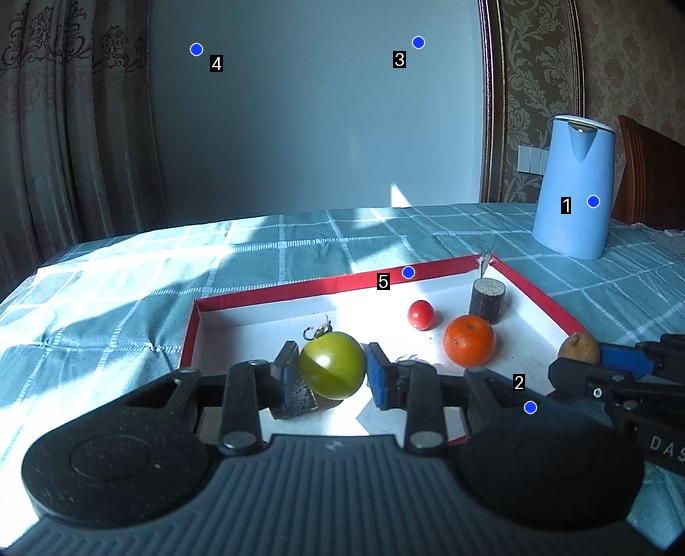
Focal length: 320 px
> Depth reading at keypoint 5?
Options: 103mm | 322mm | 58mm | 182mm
322mm
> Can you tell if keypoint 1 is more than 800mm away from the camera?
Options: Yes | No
No
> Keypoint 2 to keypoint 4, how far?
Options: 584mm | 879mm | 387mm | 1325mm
1325mm
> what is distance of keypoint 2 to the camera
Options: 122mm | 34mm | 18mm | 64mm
64mm
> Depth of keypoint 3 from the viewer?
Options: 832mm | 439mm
832mm
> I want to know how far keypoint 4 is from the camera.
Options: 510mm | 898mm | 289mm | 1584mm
898mm
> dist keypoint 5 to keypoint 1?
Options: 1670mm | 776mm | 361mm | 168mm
361mm
